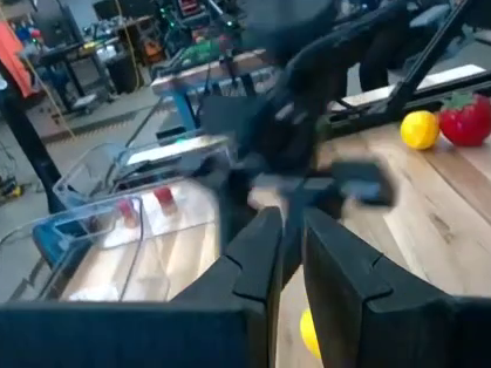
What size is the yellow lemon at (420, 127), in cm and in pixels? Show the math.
Actual size ≈ 5.2 cm
Edges: (420, 111), (420, 149)
Size in the image = 149 − 111 = 38 px
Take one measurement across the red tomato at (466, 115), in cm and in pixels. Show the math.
Actual size ≈ 6.7 cm
Edges: (466, 94), (466, 145)
Size in the image = 145 − 94 = 51 px
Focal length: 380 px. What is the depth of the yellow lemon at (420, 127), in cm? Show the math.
Depth = focal length × actual size / size in the image = 380 × 5.2 / 38 = 52.0 cm
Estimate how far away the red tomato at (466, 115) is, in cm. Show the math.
Depth = focal length × actual size / size in the image = 380 × 6.7 / 51 = 49.9 cm
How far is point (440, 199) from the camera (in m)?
0.420
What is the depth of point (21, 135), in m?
2.673
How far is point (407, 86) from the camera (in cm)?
60.5
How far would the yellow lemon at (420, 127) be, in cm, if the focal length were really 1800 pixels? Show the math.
Depth = focal length × actual size / size in the image = 1800 × 5.2 / 38 = 246.3 cm
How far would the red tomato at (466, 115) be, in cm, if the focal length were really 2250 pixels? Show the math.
Depth = focal length × actual size / size in the image = 2250 × 6.7 / 51 = 295.6 cm
